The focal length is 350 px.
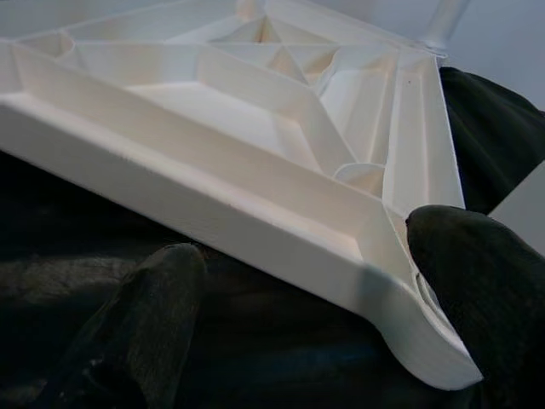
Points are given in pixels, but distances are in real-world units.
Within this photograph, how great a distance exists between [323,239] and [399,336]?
44 mm

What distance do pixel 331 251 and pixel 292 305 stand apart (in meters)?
0.035

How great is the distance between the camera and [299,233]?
0.129 metres

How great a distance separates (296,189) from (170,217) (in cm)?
5.2

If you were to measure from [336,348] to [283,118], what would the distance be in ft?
0.438

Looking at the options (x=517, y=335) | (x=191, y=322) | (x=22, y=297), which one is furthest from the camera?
(x=22, y=297)

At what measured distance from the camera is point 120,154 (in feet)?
0.422

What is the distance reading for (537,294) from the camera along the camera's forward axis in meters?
0.058

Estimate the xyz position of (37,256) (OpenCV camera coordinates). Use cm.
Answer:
(-9.2, 2.3, 13.5)

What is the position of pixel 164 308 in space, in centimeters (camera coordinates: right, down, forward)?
(-2.3, 2.3, 7.2)

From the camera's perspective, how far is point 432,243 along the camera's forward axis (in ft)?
0.282

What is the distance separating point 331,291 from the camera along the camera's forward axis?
5.01 inches

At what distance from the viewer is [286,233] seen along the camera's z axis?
12.8cm

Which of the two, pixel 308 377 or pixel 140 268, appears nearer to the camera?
pixel 140 268

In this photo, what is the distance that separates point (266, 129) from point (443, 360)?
0.140 meters

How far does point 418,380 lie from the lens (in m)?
0.130

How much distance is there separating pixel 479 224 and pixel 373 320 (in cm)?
6.8

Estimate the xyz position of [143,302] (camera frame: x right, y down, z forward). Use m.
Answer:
(-0.026, 0.020, 0.068)

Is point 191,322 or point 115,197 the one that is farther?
point 115,197

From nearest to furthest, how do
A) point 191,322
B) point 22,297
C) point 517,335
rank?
point 517,335 < point 191,322 < point 22,297

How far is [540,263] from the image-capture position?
0.062 m

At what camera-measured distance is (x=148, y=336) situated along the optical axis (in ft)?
0.214
